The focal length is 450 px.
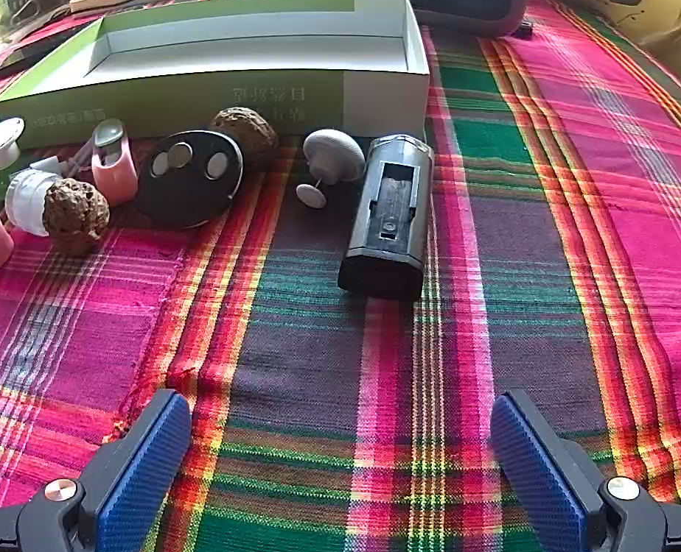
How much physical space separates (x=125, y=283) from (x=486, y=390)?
12.7cm

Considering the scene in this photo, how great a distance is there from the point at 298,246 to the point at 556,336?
0.313ft

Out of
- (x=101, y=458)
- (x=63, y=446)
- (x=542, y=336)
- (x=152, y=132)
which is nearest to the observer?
(x=101, y=458)

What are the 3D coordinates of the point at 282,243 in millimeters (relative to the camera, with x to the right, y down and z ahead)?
(-21, -12, 164)

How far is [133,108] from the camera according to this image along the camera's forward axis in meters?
0.197

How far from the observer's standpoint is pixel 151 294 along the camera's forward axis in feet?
0.486

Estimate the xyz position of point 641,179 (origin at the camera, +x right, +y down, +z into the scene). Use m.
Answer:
(0.157, -0.050, 0.195)

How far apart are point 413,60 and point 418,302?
0.515 ft

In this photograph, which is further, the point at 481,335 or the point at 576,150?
the point at 576,150

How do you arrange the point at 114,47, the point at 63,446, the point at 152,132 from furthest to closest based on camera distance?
1. the point at 114,47
2. the point at 152,132
3. the point at 63,446

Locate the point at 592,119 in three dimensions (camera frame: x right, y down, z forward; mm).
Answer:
(153, -95, 233)

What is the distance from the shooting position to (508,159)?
0.654ft

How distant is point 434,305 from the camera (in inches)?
5.69

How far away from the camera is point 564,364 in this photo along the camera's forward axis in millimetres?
129

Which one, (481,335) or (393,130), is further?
(393,130)

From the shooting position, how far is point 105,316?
0.142 meters

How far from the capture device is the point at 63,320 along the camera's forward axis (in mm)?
140

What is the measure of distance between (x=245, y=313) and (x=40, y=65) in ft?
0.776

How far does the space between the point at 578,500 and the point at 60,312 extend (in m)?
0.166

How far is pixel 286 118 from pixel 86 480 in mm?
173

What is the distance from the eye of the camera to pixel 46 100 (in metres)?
0.191

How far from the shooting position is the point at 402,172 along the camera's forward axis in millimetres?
155

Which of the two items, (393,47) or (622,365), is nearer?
(622,365)
